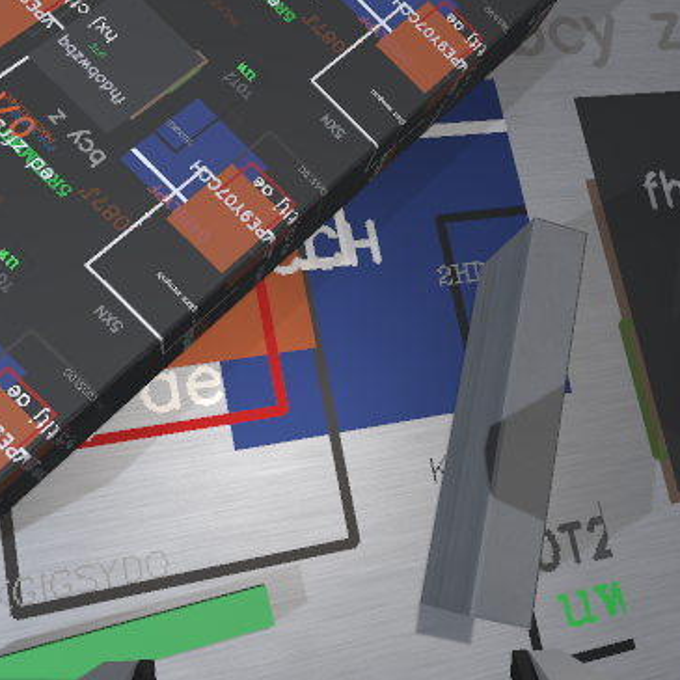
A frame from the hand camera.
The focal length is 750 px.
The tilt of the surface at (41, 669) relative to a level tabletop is 0 degrees.
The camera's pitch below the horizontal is 71 degrees.
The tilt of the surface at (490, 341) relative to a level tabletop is 90 degrees.
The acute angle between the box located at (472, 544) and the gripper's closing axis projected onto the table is 77 degrees.
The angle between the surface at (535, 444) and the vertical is 90 degrees.
